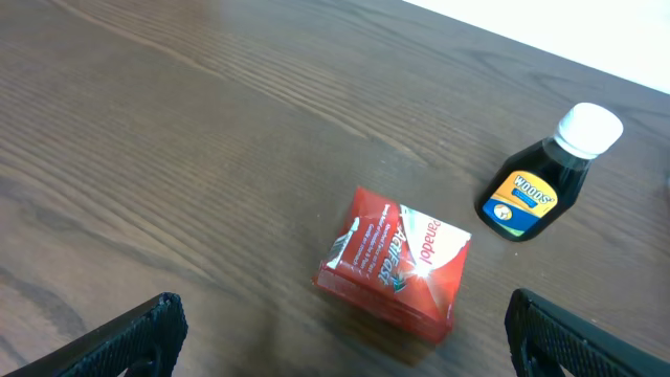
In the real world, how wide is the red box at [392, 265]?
approx. 7.8cm
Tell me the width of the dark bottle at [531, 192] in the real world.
approx. 4.5cm
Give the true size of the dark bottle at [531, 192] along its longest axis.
approx. 11.1cm
